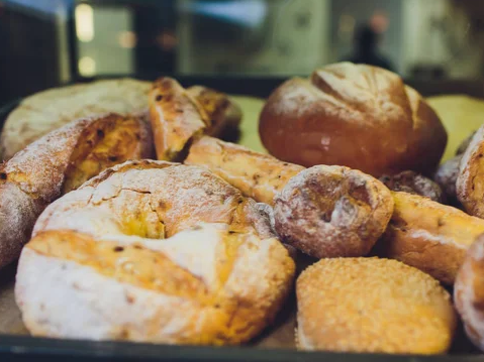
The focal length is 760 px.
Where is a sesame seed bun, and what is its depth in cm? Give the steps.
Location: (373, 308)
Edges: (298, 299), (454, 318)
Size in pixels = √((454 - 298)² + (318 - 299)²) = 157 px
True size ≈ 11.5 cm
Distance = focal length · true size / size in pixels = 760 · 11.5 / 157 = 55.7 cm
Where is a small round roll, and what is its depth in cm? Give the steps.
Location: (353, 121)
Edges: (262, 111), (446, 133)
Size in pixels = √((446 - 262)² + (133 - 111)²) = 185 px
True size ≈ 19.3 cm
Distance = focal length · true size / size in pixels = 760 · 19.3 / 185 = 79.3 cm
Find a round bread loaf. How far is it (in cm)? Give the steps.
Location: (153, 261)
Edges: (19, 263), (290, 259)
Size in pixels = √((290 - 19)² + (263 - 259)²) = 271 px
True size ≈ 20.2 cm
Distance = focal length · true size / size in pixels = 760 · 20.2 / 271 = 56.6 cm
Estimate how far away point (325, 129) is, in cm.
78.2
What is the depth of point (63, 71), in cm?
108.3
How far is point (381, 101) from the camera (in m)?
0.79
